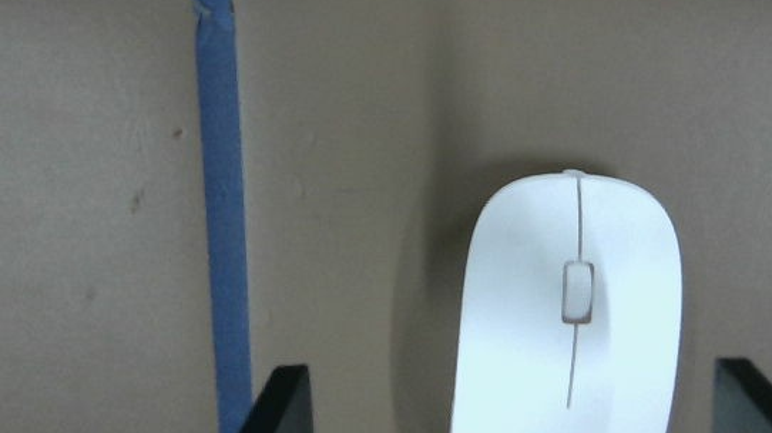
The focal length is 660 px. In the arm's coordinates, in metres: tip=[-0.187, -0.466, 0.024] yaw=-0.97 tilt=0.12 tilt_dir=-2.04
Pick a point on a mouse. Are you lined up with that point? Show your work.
Mouse: pixel (574, 288)
Going straight down, the gripper lands at: (506, 370)
Error right in the image ≈ 0.017 m
Error up in the image ≈ 0.021 m
Image right, in the arm's axes = (cos(yaw), sin(yaw)) = (cos(-0.97), sin(-0.97)) = (0.565, -0.825)
Image up, in the arm's axes = (-sin(yaw), cos(yaw)) = (0.825, 0.565)
Move = error right × image right + error up × image up = 0.017 × (0.565, -0.825) + 0.021 × (0.825, 0.565) = (0.027, -0.002) m
Target = tip + move = (-0.187, -0.466) + (0.027, -0.002) = (-0.160, -0.468) m
Length of the move = √(0.027² + (-0.002)²) = 0.027 m
Lined up (within 0.02 m)? 0.027 ≥ 0.02, so no
